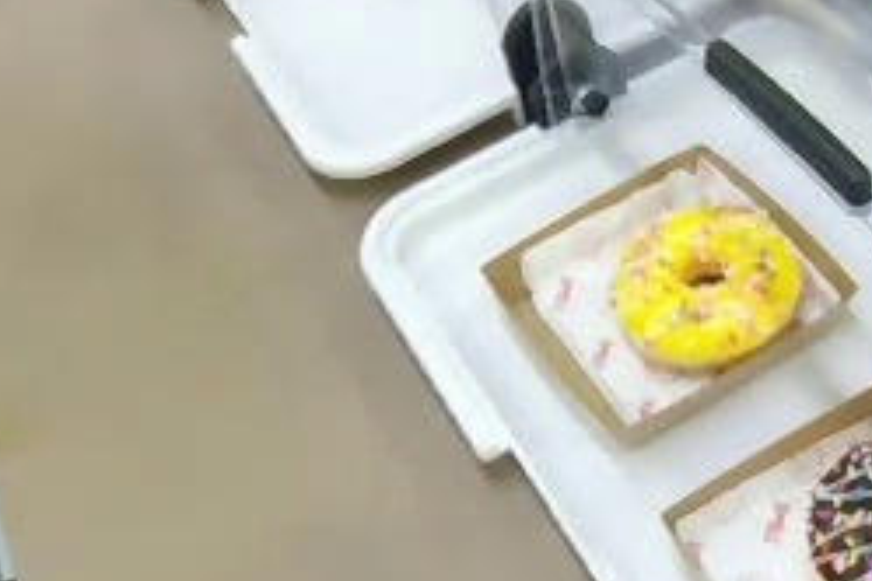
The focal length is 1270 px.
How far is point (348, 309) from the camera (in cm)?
69.4
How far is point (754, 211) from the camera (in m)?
0.609
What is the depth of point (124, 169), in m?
0.813
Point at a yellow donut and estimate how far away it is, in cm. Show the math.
Pixel: (709, 278)
Opposite edges: (614, 288), (800, 288)
Span in the image = 800 - 614 = 186 px
Physical span ≈ 9.1 cm
Distance = focal length · physical span / span in the image = 1270 · 9.1 / 186 = 62.1 cm
